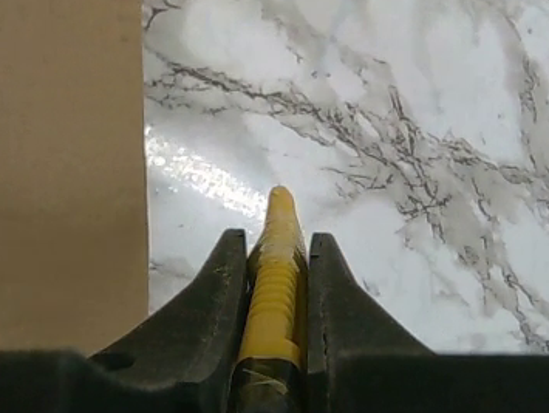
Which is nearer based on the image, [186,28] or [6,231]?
[6,231]

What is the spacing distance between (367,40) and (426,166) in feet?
0.268

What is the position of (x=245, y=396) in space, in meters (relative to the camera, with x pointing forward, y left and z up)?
(0.085, 0.004, -0.026)

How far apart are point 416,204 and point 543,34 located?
0.481ft

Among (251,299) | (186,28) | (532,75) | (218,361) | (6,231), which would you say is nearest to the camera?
(218,361)

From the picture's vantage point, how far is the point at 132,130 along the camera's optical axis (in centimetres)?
19.2

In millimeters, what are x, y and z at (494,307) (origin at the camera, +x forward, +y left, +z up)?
(383, -140, -64)

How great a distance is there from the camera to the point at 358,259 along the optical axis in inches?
13.57

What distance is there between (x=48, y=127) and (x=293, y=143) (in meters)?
0.161

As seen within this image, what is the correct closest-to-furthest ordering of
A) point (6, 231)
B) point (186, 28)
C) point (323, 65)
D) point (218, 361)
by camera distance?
point (218, 361) < point (6, 231) < point (186, 28) < point (323, 65)

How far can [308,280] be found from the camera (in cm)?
12.1

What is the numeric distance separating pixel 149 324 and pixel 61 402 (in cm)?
5.5

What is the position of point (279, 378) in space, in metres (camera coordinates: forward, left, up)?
(0.086, -0.001, -0.024)

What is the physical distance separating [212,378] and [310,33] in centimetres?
27.4

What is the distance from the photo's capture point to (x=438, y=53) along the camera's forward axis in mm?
353

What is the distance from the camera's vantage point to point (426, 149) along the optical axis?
35.5 centimetres

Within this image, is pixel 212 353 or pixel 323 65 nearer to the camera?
pixel 212 353

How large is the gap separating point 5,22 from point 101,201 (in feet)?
0.194

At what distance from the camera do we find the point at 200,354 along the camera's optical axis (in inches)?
3.17

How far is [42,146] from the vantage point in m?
0.183

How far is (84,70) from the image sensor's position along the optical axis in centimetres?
18.5

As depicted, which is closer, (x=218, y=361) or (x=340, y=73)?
(x=218, y=361)

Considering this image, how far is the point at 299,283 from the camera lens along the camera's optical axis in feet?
0.396
